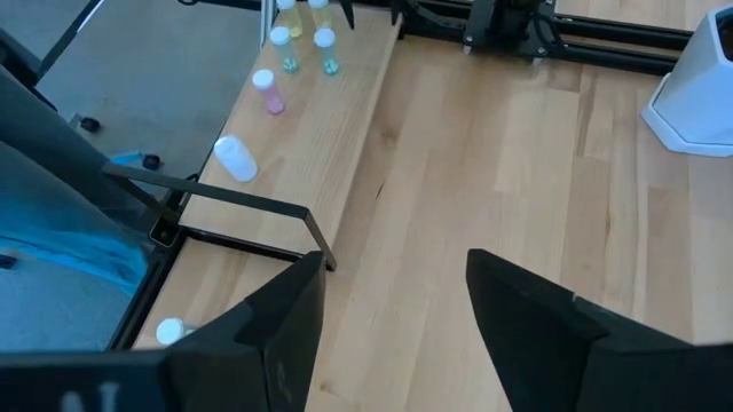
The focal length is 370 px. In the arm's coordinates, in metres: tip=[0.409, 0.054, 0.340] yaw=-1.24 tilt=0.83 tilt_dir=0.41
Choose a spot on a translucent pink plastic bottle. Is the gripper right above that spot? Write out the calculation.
Translucent pink plastic bottle: pixel (263, 79)
Spot straight below the gripper: (401, 356)
Error right in the picture ~ -0.157 m
Error up in the picture ~ 0.312 m
Picture right, in the arm's axes = (cos(yaw), sin(yaw)) = (cos(-1.24), sin(-1.24)) = (0.325, -0.946)
Picture up, in the arm's axes = (-sin(yaw), cos(yaw)) = (0.946, 0.325)
Move = error right * picture right + error up * picture up = -0.157 * (0.325, -0.946) + 0.312 * (0.946, 0.325) = (0.244, 0.250) m
Goal = tip + move = (0.409, 0.054) + (0.244, 0.250) = (0.653, 0.304) m
Length of the move = sqrt(0.244**2 + 0.250**2) = 0.349 m
Lined up (within 0.02 m)? 0.349 >= 0.02, so no
